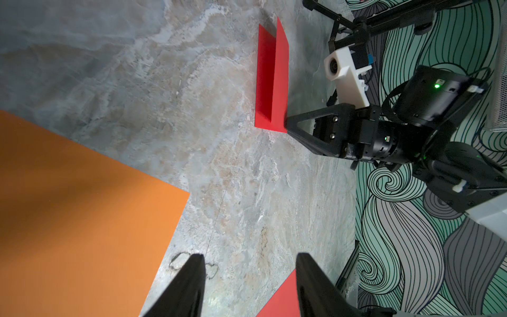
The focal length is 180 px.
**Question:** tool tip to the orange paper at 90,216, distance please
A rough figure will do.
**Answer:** I'd put it at 10 cm.

